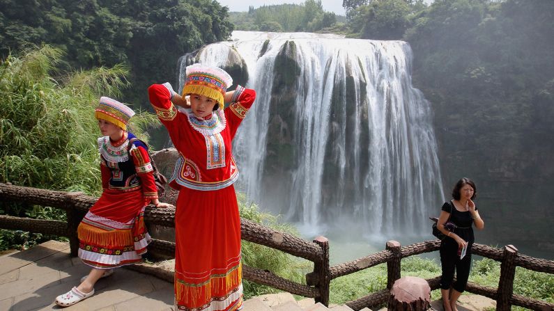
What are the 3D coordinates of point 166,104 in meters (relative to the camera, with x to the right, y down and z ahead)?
(-0.61, -0.28, 1.86)

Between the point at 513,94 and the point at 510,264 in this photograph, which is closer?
the point at 510,264

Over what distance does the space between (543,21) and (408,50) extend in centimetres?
519

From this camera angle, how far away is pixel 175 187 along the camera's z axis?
2127 mm

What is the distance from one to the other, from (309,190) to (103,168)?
10.9m

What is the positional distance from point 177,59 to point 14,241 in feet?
44.7

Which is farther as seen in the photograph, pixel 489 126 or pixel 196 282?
pixel 489 126

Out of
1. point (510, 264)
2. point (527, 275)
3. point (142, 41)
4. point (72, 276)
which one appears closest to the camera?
point (72, 276)

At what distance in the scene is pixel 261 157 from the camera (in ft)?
45.4

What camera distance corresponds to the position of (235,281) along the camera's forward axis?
7.06ft

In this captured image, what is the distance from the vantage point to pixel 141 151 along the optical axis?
2561 millimetres

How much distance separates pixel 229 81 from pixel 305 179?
1146 centimetres

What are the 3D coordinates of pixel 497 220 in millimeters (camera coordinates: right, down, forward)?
(8660, 2549, 13375)

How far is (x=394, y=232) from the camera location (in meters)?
12.8

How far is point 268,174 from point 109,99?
1155 cm

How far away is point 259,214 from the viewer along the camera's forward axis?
559 cm

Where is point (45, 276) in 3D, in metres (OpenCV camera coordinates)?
(-1.97, 1.03, 2.89)

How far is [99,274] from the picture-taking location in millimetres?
2582

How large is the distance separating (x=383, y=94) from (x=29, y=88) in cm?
1178

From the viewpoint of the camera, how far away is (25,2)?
13.3 metres

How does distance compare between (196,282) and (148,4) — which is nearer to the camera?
(196,282)

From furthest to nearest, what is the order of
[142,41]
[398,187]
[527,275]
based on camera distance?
[142,41]
[398,187]
[527,275]

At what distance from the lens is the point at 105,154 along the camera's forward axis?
2.58 m
